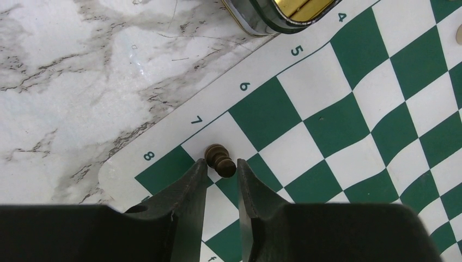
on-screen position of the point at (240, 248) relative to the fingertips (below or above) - below
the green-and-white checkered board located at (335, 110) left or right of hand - right
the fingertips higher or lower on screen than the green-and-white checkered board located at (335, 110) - lower
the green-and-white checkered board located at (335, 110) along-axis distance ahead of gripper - 34 mm
